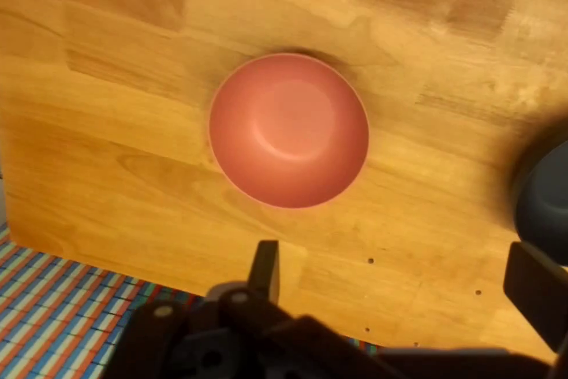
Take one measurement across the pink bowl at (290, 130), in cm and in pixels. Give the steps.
Real span ≈ 17.6 cm
Edges: (231, 74), (346, 188)
Span in the image = √((346 − 231)² + (188 − 74)²) = 162 px
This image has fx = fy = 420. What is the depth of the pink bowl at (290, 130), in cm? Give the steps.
Distance from the camera = focal length × real span ÷ span in the image = 420 × 17.6 ÷ 162 = 45.6 cm
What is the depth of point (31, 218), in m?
0.615
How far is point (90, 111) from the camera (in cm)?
52.1
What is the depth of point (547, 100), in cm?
45.7
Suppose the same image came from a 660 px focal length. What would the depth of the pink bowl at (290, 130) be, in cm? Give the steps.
Distance from the camera = focal length × real span ÷ span in the image = 660 × 17.6 ÷ 162 = 71.7 cm
